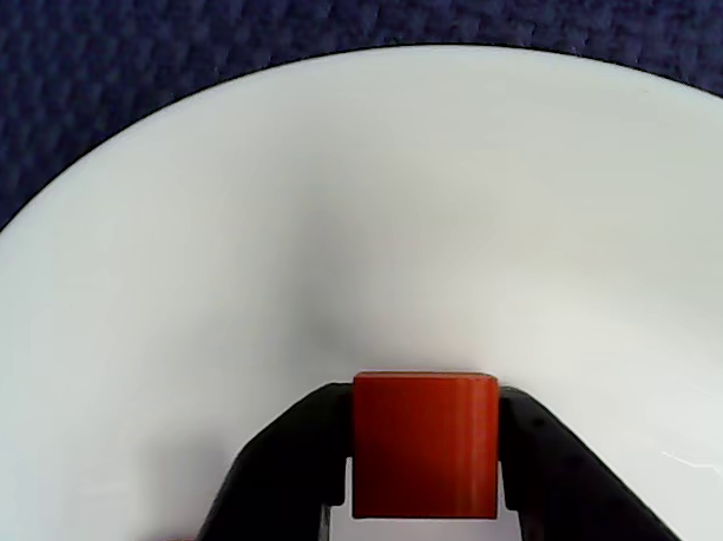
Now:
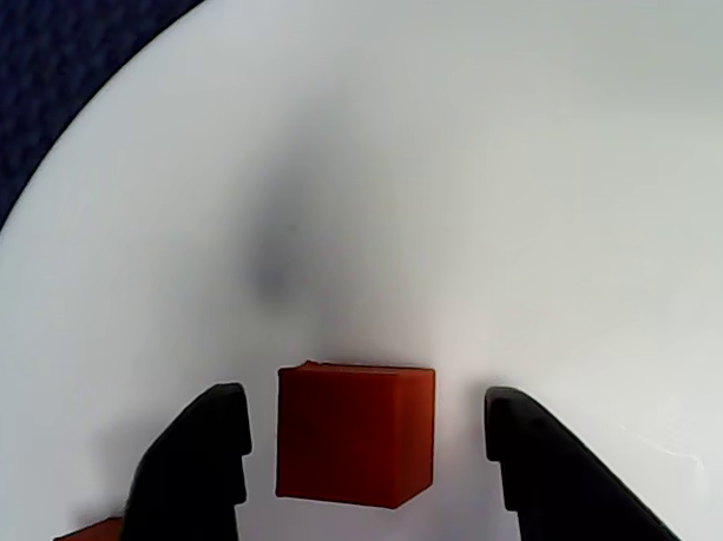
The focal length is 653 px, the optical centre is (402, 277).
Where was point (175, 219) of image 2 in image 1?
[36, 409]
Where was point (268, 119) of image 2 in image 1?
[77, 320]
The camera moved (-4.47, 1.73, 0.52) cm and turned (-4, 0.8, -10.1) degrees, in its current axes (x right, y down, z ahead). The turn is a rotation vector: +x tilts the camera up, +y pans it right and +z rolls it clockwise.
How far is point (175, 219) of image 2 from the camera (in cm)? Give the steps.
In image 1: (36, 409)
Lens distortion: too large to triangulate
Estimated depth ≈ 11.6 cm
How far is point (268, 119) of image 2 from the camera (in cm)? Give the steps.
In image 1: (77, 320)
Lens distortion: too large to triangulate
Estimated depth ≈ 11.3 cm
